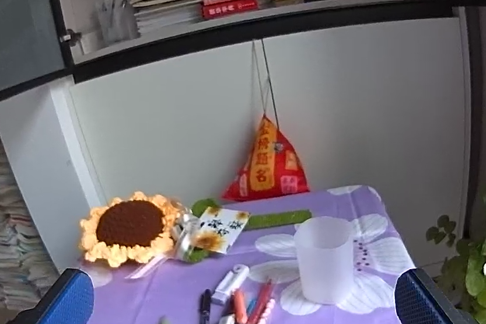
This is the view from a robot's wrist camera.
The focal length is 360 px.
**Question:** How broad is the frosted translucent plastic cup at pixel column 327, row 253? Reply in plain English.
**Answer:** Probably around 7 cm.

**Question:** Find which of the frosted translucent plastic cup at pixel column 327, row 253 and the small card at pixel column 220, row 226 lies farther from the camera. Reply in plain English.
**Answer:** The small card lies farther out.

